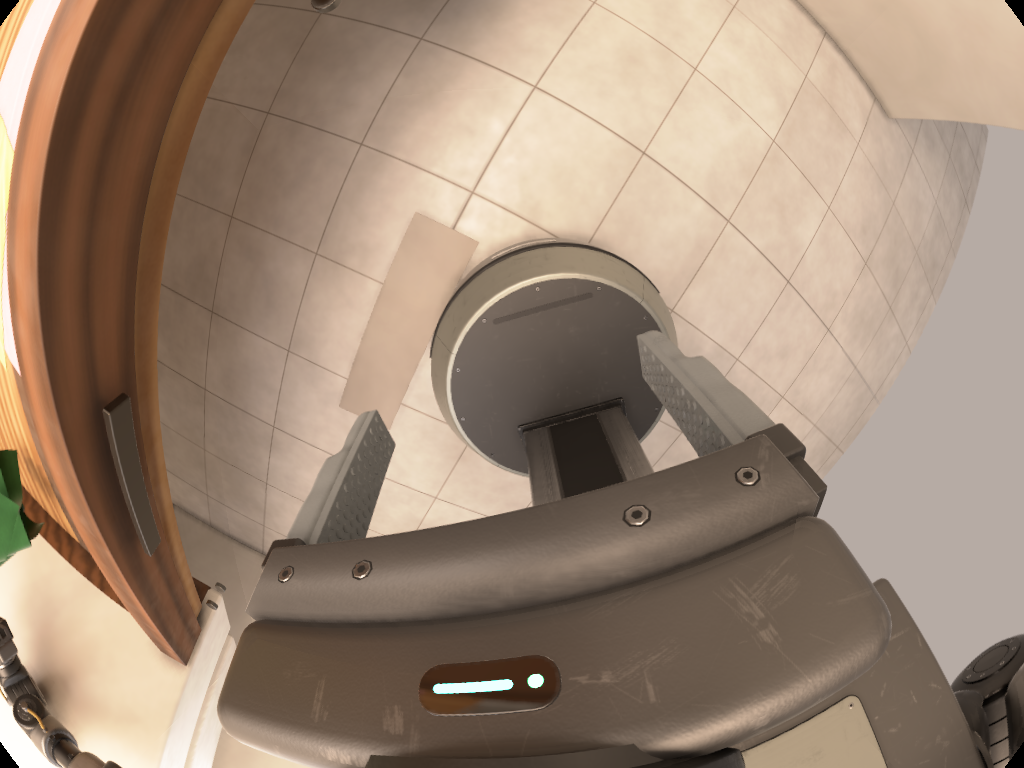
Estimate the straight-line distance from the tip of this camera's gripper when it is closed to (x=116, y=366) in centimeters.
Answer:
29.1

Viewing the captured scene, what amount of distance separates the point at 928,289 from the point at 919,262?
0.623 feet

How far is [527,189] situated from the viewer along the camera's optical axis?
79.2 centimetres

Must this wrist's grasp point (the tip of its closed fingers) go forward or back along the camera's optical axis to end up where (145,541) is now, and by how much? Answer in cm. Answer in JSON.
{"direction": "forward", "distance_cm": 6.3}

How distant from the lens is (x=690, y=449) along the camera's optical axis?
1.18m

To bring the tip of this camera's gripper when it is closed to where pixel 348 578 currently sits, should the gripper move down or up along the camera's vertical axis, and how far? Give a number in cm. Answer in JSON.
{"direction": "down", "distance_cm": 3.3}

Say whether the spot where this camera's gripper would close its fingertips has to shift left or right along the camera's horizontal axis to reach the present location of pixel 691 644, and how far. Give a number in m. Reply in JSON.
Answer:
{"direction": "right", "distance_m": 0.023}

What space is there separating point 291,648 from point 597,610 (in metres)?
0.05

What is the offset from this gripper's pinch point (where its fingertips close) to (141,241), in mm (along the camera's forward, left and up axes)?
(12, 270, 108)

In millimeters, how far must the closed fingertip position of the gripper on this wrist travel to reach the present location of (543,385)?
595

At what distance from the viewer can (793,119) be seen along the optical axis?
2.189 feet

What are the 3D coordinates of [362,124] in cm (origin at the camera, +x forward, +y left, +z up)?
(69.0, 35.1, 61.0)

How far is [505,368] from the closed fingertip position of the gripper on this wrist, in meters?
0.57

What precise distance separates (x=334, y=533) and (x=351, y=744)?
0.246 feet

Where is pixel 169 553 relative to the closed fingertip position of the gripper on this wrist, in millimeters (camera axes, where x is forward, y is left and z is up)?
(151, 436, -213)

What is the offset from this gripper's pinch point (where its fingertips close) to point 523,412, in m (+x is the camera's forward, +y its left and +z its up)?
(0.619, -0.025, -0.055)

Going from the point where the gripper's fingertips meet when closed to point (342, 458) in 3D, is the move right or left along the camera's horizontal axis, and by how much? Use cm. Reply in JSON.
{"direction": "left", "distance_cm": 5.9}

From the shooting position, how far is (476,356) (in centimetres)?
70.9

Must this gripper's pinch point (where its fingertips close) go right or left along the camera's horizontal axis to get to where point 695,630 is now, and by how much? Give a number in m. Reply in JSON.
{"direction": "right", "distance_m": 0.024}

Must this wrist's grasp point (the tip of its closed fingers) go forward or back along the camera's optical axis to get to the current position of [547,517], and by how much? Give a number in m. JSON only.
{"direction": "back", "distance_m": 0.091}
